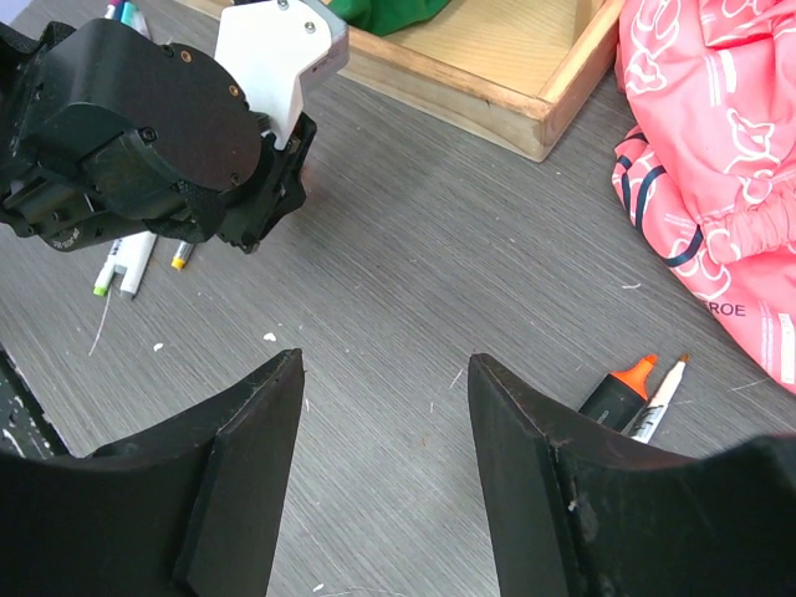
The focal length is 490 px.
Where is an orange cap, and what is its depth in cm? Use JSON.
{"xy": [634, 378], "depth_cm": 30.6}
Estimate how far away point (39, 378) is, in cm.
44.2
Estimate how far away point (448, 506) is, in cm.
32.5
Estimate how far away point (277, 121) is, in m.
0.26
